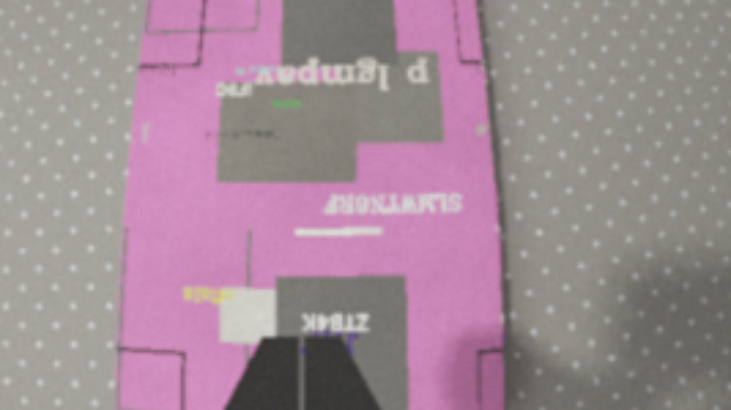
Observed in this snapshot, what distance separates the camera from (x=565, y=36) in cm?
23.4

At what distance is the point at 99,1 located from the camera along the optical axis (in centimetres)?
23.0

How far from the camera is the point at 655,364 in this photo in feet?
0.680

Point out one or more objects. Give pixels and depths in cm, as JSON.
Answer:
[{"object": "book", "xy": [313, 173], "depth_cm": 20.6}]

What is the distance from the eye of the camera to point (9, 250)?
207 mm
